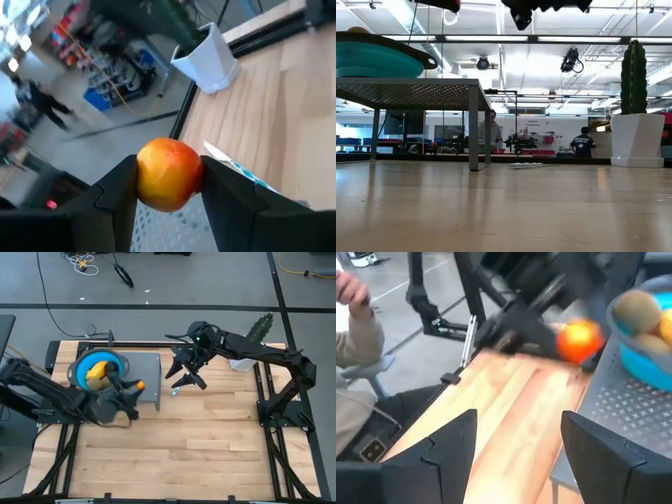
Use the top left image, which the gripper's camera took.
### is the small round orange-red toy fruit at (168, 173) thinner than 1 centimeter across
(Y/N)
N

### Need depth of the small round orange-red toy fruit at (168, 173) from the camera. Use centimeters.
8.6

